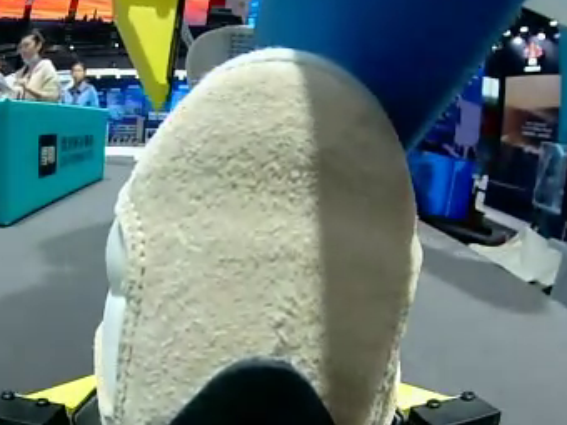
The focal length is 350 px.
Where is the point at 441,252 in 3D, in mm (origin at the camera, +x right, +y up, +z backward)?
(207, -47, -428)

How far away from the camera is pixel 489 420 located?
0.062 meters

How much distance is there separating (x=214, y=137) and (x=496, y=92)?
6.205 meters

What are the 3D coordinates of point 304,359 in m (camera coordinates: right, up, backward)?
(0.003, -0.023, -0.051)

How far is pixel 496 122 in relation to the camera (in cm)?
478.4

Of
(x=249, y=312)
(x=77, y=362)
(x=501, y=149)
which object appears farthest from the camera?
(x=501, y=149)

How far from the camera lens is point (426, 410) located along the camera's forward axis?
2.69 inches

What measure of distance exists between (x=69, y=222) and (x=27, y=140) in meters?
0.114

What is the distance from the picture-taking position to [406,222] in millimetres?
60

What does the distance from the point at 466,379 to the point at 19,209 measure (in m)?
0.445

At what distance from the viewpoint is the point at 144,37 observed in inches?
3.17

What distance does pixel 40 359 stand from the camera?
0.129 meters

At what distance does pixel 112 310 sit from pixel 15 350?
0.454 feet

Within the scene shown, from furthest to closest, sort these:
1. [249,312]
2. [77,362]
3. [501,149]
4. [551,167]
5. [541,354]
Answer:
[501,149], [551,167], [541,354], [77,362], [249,312]

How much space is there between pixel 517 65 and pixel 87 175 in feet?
20.518

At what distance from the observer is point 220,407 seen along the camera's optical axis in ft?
0.153

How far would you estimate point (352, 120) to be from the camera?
0.057m

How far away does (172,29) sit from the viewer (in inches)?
3.27

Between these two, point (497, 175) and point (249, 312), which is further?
point (497, 175)

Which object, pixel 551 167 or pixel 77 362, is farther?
pixel 551 167

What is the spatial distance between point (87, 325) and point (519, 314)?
1.121 feet

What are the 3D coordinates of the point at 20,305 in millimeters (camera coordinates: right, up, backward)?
(-161, -53, -168)

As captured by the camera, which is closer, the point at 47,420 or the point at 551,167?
the point at 47,420
